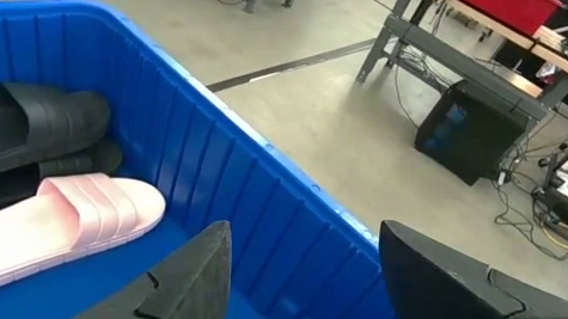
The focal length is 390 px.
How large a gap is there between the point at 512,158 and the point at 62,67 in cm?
281.9

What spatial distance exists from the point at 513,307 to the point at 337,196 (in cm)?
203.5

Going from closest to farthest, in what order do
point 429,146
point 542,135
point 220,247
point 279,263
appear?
point 220,247
point 279,263
point 429,146
point 542,135

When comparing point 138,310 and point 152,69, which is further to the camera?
point 152,69

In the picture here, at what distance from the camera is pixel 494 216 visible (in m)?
2.42

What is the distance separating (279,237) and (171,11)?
2995mm

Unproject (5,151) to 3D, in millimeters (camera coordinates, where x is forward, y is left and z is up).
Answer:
(413, 301, 9)

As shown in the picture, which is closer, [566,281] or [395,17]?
[566,281]

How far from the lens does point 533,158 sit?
3083 mm

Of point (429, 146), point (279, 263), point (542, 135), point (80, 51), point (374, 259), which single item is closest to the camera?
point (374, 259)

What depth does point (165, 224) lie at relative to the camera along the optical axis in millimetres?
513

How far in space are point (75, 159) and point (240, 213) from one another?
0.754 ft

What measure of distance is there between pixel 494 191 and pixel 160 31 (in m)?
2.54

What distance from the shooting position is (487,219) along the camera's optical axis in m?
2.37

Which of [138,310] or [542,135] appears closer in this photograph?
[138,310]

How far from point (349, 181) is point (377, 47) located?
1.30 meters

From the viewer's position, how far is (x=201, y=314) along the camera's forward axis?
0.234 ft

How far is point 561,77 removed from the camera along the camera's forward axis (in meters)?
2.42

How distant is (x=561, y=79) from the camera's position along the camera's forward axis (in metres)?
2.42

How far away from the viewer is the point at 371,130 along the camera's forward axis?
267.7 cm

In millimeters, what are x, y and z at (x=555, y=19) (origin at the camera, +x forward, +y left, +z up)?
(2709, -1862, 958)

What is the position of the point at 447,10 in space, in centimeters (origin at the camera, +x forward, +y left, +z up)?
(306.2, -126.8, 115.7)

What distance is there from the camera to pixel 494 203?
252.1cm
